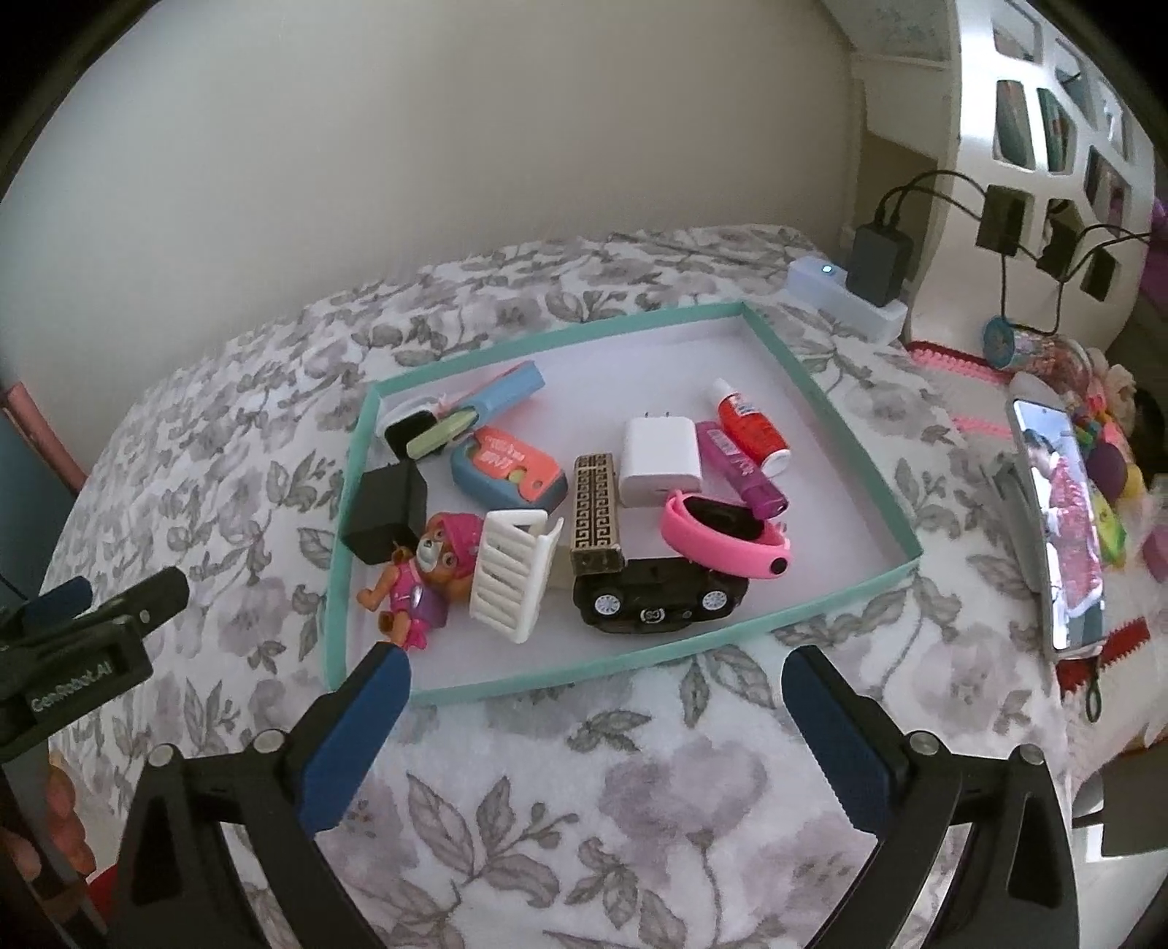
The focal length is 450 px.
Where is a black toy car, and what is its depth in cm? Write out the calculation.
Pixel: (658, 594)
Endpoints: (573, 599), (746, 590)
Size in the image = √((746 − 573)² + (599 − 590)²) = 173 px
Actual size ≈ 7.2 cm
Depth = focal length × actual size / size in the image = 450 × 7.2 / 173 = 18.7 cm
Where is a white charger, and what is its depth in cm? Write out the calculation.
Pixel: (658, 459)
Endpoints: (620, 462), (700, 458)
Size in the image = √((700 − 620)² + (462 − 458)²) = 80 px
Actual size ≈ 4.1 cm
Depth = focal length × actual size / size in the image = 450 × 4.1 / 80 = 23.1 cm
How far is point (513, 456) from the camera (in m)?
0.25
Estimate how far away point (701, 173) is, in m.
0.44
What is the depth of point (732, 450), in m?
0.23
